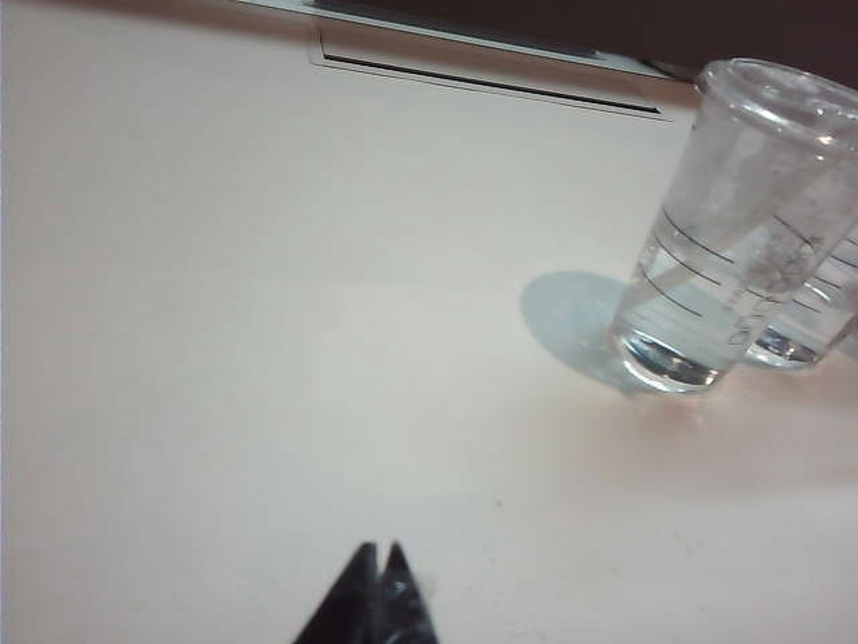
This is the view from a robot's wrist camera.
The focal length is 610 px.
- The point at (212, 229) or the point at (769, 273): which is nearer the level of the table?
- the point at (212, 229)
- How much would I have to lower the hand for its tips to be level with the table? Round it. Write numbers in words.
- eleven centimetres
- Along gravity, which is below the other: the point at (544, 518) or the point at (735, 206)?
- the point at (544, 518)
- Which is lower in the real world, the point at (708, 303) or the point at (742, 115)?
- the point at (708, 303)
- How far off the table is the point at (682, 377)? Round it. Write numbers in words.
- two centimetres
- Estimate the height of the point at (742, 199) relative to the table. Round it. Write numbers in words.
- twelve centimetres
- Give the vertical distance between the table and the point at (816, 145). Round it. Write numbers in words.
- fifteen centimetres
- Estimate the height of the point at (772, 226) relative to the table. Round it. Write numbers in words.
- eleven centimetres
